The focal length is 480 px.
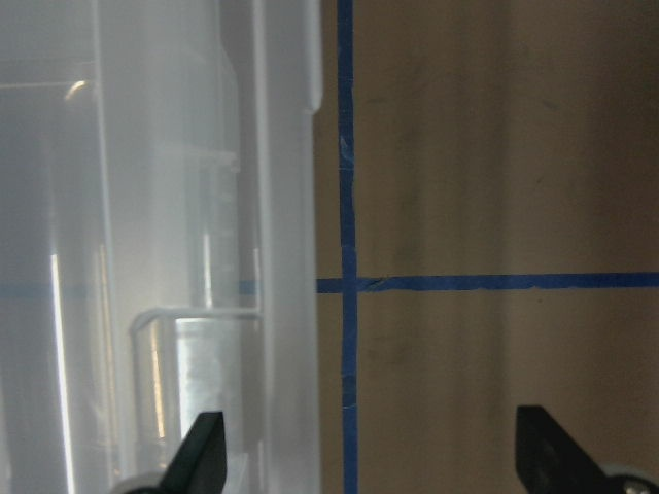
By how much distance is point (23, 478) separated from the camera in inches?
13.20

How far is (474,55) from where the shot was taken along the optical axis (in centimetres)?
30.3

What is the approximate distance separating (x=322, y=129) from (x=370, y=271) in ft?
0.321

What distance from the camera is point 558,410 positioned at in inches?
12.81

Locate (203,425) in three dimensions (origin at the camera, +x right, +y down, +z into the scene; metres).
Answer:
(-0.036, 0.050, 0.135)

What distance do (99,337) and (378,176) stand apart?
0.706ft

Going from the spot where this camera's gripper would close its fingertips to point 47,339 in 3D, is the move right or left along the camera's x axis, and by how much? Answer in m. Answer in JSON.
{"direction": "left", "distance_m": 0.204}

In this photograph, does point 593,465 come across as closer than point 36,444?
Yes

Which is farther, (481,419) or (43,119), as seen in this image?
(481,419)

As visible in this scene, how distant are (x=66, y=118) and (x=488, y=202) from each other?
0.273m

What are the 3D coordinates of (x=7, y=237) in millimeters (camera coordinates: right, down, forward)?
(-214, -6, 316)

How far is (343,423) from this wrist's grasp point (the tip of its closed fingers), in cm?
18.2

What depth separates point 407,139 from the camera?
309 millimetres

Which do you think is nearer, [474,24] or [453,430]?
[474,24]

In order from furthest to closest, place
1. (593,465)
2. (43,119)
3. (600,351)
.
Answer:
(600,351) → (43,119) → (593,465)

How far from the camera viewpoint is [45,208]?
12.24 inches

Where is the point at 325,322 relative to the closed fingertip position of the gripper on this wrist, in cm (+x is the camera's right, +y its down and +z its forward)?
(-1.6, -0.7, 16.3)

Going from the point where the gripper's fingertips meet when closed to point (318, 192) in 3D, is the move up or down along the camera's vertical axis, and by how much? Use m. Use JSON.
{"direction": "up", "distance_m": 0.093}

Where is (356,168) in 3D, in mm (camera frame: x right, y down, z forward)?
(16, -51, 312)

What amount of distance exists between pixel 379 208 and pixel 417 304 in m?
0.069

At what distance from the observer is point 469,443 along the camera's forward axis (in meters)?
0.330

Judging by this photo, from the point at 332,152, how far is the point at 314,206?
0.037 meters

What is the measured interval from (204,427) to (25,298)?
25.4cm

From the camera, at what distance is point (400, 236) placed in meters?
0.316

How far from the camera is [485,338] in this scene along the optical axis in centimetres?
32.2

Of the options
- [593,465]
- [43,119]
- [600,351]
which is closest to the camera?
[593,465]

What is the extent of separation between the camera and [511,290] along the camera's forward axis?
0.318 metres
